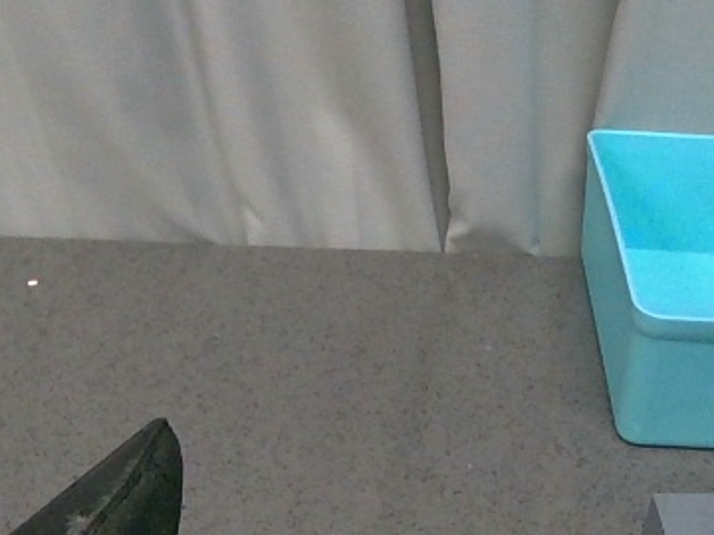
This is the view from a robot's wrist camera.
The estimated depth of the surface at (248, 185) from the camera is 628 millimeters.
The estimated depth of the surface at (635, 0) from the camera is 520 millimeters.
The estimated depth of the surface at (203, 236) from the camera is 656 millimeters.
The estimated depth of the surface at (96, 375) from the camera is 521 millimeters.
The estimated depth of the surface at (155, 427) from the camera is 97 millimeters.
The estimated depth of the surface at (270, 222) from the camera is 646 millimeters.
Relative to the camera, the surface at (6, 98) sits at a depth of 613 millimeters.
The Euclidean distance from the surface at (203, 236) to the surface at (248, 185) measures 63 millimeters.
